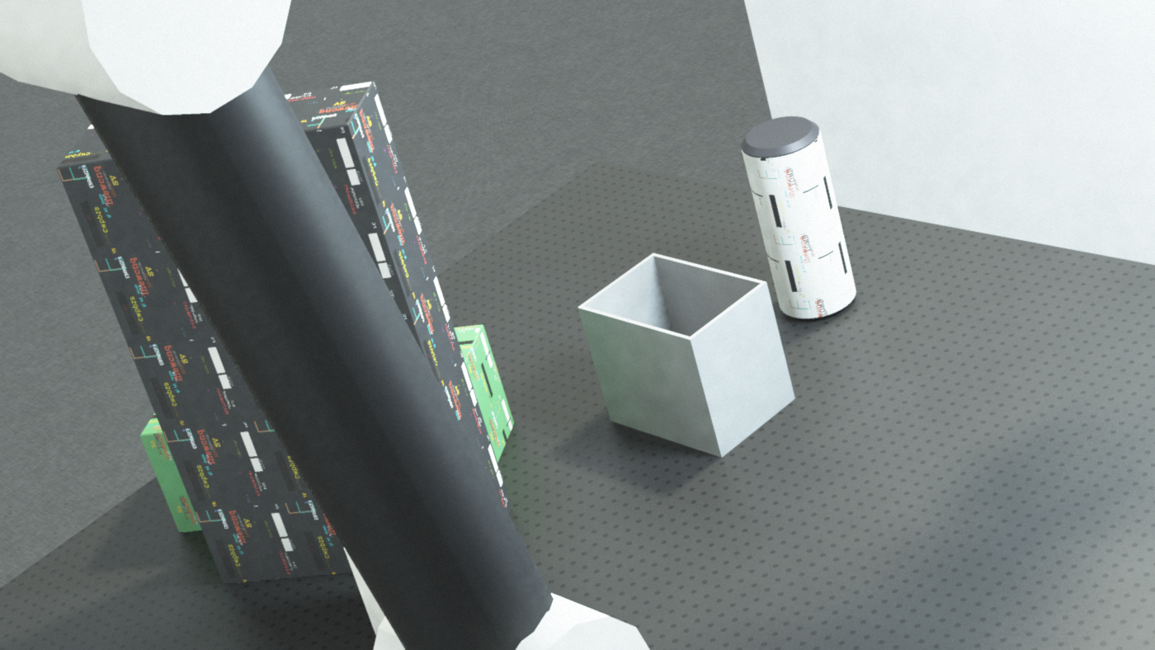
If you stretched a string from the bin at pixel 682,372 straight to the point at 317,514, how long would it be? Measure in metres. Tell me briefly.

Around 0.24 metres.

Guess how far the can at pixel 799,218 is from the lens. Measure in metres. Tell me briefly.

The depth is 1.58 metres.

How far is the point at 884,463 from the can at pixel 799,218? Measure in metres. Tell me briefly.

Estimated: 0.20 metres.

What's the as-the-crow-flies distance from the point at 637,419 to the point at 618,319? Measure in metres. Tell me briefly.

It's about 0.08 metres.

